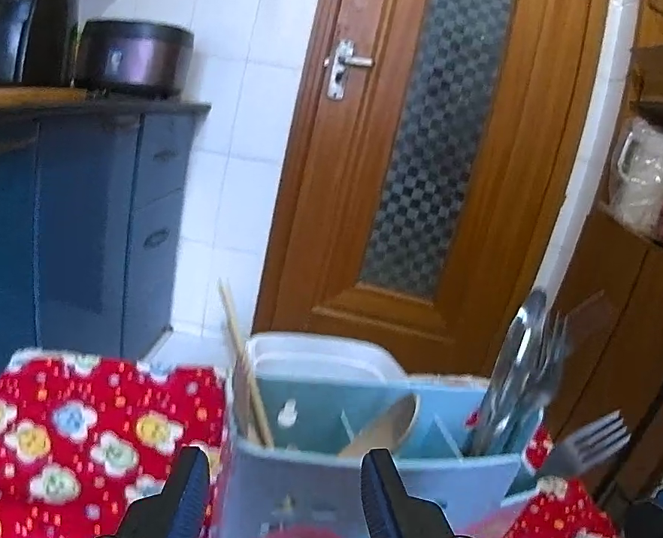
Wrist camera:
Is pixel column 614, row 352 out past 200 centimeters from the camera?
No
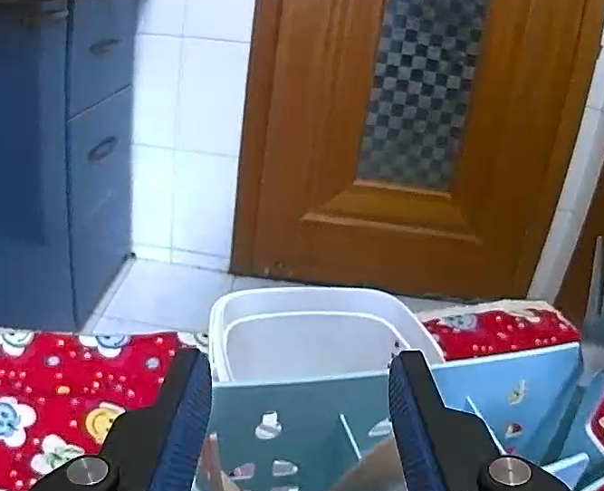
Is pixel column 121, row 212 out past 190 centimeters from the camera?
No
